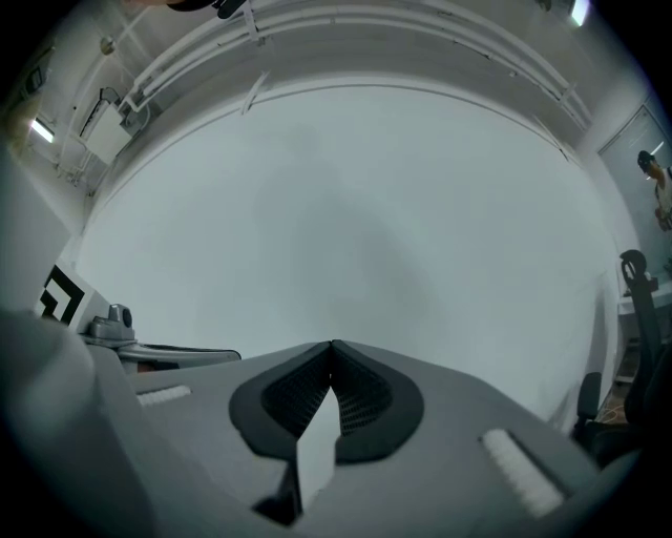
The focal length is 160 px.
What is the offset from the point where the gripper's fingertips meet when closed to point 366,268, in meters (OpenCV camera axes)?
(0.071, -0.049, 0.204)

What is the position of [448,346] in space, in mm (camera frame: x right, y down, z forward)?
(229, 161, 259)

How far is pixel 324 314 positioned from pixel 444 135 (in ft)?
2.28

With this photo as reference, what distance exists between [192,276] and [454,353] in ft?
2.12

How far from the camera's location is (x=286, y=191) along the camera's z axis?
0.37m

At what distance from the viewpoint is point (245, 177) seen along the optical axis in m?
0.41

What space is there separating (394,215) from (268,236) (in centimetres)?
28.8

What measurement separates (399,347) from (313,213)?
0.33 m

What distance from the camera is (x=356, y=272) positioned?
31.0cm

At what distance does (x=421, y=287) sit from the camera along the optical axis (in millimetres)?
293

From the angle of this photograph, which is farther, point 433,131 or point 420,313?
point 433,131

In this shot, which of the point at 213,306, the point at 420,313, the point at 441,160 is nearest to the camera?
the point at 420,313

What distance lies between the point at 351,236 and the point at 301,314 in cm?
18.7

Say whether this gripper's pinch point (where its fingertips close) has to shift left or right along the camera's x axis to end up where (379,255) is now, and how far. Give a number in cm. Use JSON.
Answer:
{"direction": "right", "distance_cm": 9.8}

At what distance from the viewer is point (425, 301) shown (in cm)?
28.6

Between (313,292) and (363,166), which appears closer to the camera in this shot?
(313,292)

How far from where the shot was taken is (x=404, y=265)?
306 mm

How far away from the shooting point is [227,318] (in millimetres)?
308

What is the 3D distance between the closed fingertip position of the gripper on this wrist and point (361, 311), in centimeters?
19.7

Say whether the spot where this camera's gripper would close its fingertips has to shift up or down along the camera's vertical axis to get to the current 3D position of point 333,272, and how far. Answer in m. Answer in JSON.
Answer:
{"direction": "up", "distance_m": 0.040}

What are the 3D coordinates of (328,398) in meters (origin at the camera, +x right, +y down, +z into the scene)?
(-0.013, 0.262, 0.261)

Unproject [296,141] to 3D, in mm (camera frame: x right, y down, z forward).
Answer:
(-121, -397, 423)

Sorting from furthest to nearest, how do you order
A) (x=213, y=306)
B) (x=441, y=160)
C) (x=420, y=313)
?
(x=441, y=160) > (x=213, y=306) > (x=420, y=313)

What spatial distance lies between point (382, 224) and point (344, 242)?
0.09 metres

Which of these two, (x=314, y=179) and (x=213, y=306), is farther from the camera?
(x=314, y=179)

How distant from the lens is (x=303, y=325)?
0.964 feet

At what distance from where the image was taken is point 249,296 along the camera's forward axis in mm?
316
